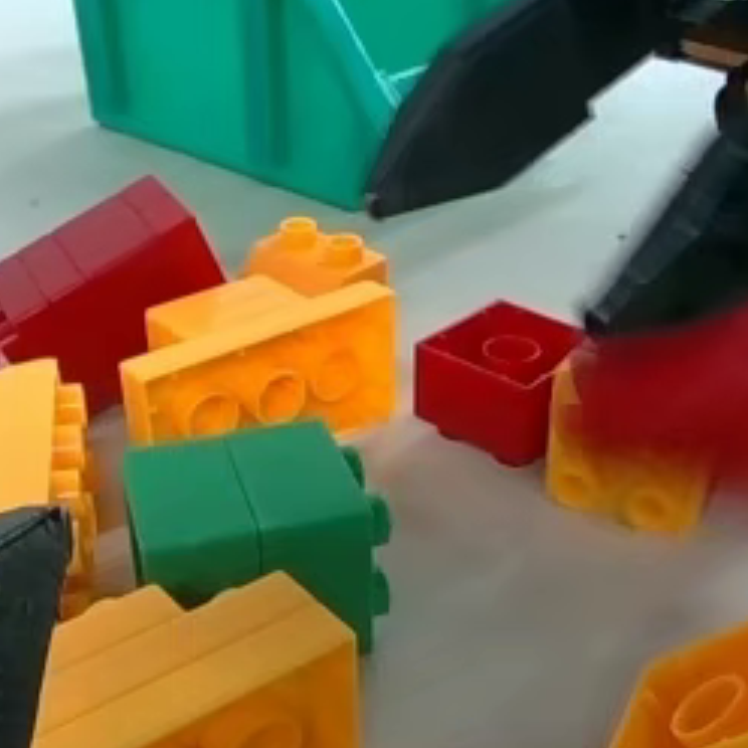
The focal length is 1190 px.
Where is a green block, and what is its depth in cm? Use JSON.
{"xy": [191, 523], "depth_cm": 18.2}
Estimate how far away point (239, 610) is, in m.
0.166
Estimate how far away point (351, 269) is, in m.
0.265
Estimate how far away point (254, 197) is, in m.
0.401
